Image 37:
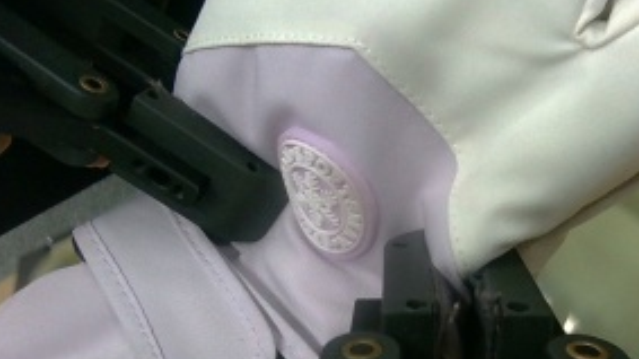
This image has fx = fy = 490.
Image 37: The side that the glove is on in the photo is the right.
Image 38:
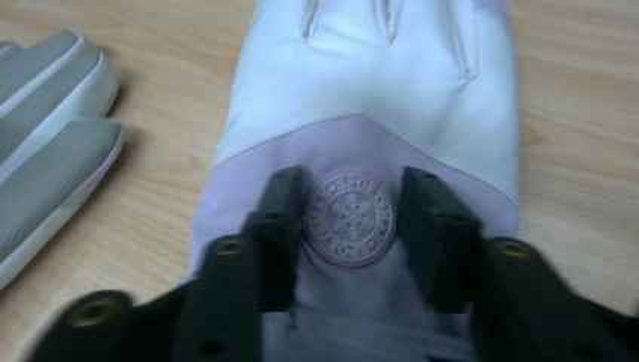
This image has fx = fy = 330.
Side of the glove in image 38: left.
